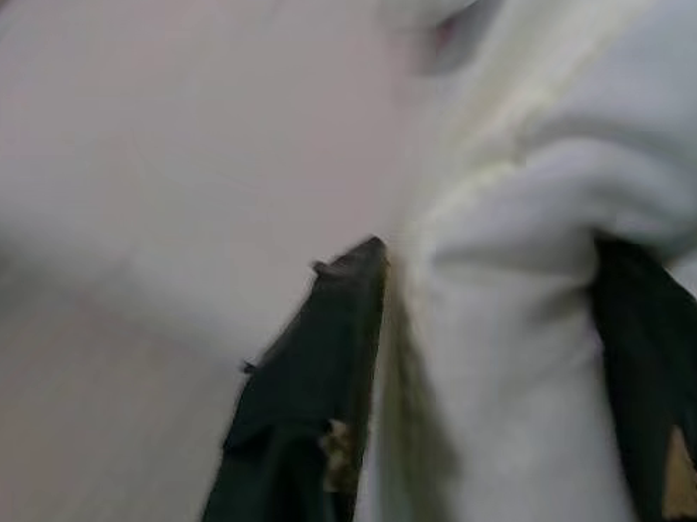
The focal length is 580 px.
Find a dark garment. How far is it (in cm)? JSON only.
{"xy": [297, 439], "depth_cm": 6.6}
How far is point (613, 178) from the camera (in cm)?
8.0
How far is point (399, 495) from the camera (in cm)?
9.0
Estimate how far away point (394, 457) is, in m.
0.092
